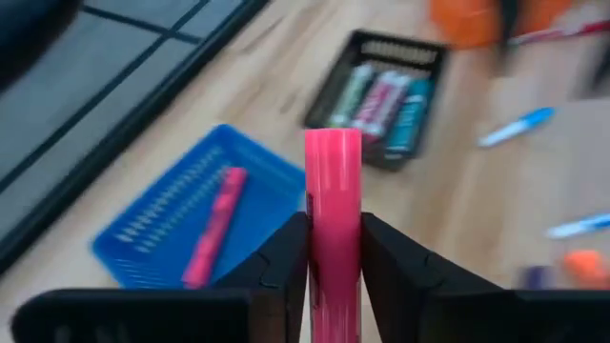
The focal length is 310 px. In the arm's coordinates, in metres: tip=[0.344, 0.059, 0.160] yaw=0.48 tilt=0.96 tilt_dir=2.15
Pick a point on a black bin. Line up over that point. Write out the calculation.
Black bin: pixel (381, 90)
Where the gripper would land: (335, 228)
Gap right in the image ≈ 0.054 m
Gap up in the image ≈ 0.227 m
Image right, in the arm's axes = (cos(yaw), sin(yaw)) = (cos(0.48), sin(0.48)) = (0.887, 0.462)
Image up, in the arm's axes = (-sin(yaw), cos(yaw)) = (-0.462, 0.887)
Move = gap right × image right + gap up × image up = 0.054 × (0.887, 0.462) + 0.227 × (-0.462, 0.887) = (-0.057, 0.226) m
Goal = tip + move = (0.344, 0.059) + (-0.057, 0.226) = (0.287, 0.285) m
Distance to move = √((-0.057)² + 0.226²) = 0.233 m
Lined up before moving (within 0.02 m)? 0.233 ≥ 0.02, so no
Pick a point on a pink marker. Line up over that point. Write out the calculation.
Pink marker: pixel (333, 181)
Where the gripper would land: (335, 228)
Gap right in the image ≈ 0.001 m
Gap up in the image ≈ 0.004 m
Image right, in the arm's axes = (cos(yaw), sin(yaw)) = (cos(0.48), sin(0.48)) = (0.887, 0.462)
Image up, in the arm's axes = (-sin(yaw), cos(yaw)) = (-0.462, 0.887)
Move = gap right × image right + gap up × image up = 0.001 × (0.887, 0.462) + 0.004 × (-0.462, 0.887) = (-0.001, 0.004) m
Goal = tip + move = (0.344, 0.059) + (-0.001, 0.004) = (0.343, 0.063) m
Distance to move = √((-0.001)² + 0.004²) = 0.004 m
Lined up before moving (within 0.02 m)? 0.004 < 0.02, so yes
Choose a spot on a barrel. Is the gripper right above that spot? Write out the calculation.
Barrel: pixel (333, 257)
Where the gripper would land: (335, 228)
Gap right in the image ≈ -0.001 m
Gap up in the image ≈ -0.014 m
Image right, in the arm's axes = (cos(yaw), sin(yaw)) = (cos(0.48), sin(0.48)) = (0.887, 0.462)
Image up, in the arm's axes = (-sin(yaw), cos(yaw)) = (-0.462, 0.887)
Move = gap right × image right + gap up × image up = -0.001 × (0.887, 0.462) + (-0.014) × (-0.462, 0.887) = (0.006, -0.013) m
Goal = tip + move = (0.344, 0.059) + (0.006, -0.013) = (0.350, 0.046) m
Distance to move = √(0.006² + (-0.013)²) = 0.014 m
Lined up (within 0.02 m)? 0.014 < 0.02, so yes
